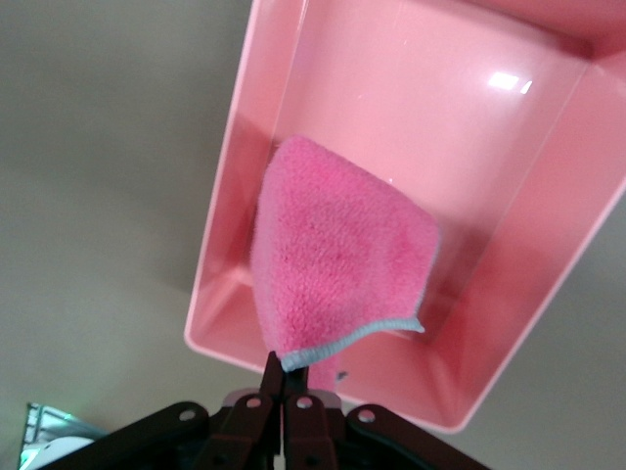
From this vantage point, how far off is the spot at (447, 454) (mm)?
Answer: 93 mm
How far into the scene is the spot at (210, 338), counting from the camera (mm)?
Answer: 317 mm
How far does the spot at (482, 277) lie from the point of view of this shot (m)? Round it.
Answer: 0.34 m
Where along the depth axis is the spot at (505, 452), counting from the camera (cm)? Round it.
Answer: 44 cm
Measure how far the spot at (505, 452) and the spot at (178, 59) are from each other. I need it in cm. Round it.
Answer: 54 cm
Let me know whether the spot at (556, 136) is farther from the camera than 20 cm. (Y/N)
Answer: Y
